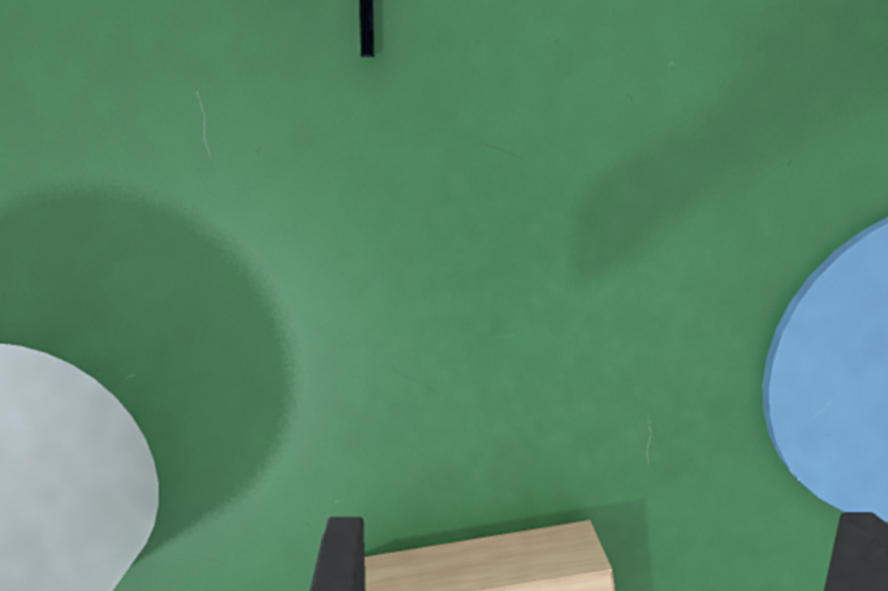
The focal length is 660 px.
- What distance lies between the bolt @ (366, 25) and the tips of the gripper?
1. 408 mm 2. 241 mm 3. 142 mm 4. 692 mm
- 3
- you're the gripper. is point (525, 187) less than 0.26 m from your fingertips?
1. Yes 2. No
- 1
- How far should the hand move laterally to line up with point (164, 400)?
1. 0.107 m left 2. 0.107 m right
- 1
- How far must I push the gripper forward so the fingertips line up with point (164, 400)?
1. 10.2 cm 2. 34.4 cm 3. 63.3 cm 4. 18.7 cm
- 1
